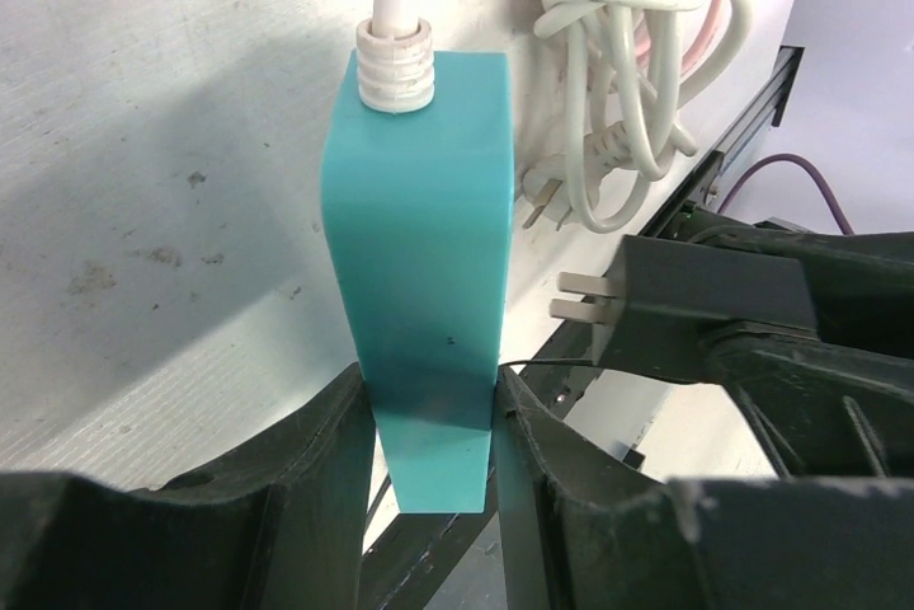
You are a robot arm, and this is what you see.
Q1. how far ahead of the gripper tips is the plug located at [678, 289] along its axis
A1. 1.3 cm.

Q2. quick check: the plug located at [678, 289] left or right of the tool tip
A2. Right.

